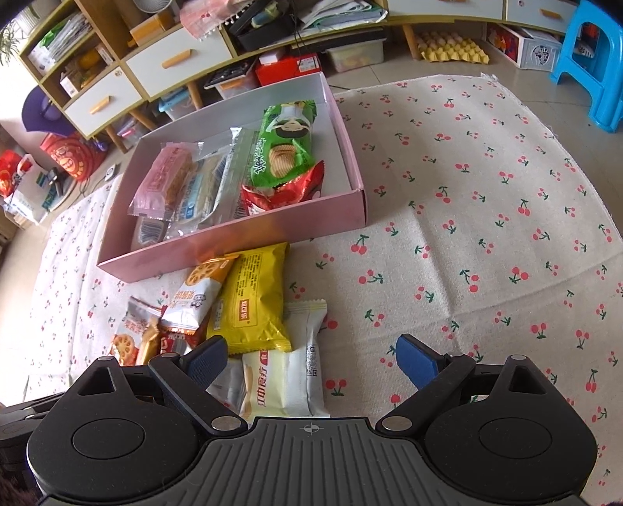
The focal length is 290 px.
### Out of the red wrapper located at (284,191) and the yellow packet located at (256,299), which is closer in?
The yellow packet.

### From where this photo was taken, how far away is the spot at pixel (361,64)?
87 centimeters.

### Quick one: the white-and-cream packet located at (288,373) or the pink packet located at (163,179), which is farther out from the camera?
The pink packet.

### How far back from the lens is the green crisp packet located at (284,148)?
23 centimeters.

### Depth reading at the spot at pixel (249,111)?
31 centimeters.

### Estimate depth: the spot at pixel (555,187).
19 centimeters.

